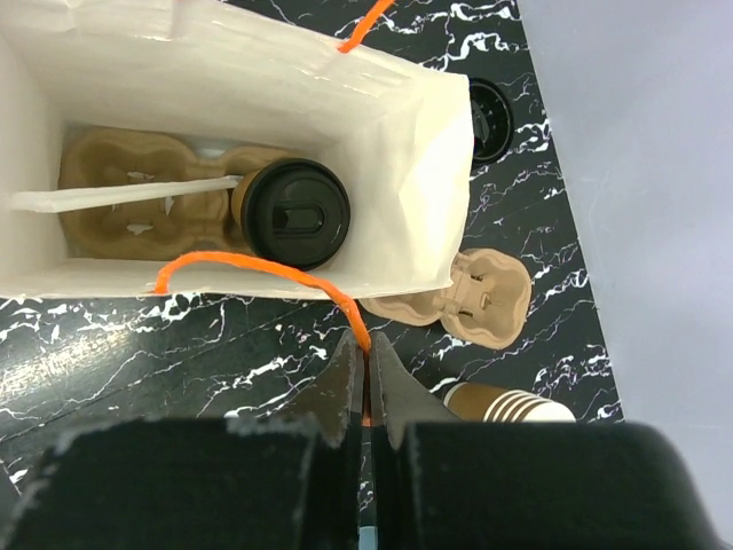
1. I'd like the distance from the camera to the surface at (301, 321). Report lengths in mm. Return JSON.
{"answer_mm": 479}
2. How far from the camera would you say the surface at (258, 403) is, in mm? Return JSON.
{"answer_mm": 463}
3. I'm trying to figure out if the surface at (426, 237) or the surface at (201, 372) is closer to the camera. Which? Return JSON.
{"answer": "surface at (426, 237)"}
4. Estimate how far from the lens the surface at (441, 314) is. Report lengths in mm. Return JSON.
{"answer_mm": 473}
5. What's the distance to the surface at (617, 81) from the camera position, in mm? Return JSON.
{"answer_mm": 512}
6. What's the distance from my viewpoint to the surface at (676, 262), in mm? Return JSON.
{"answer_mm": 539}
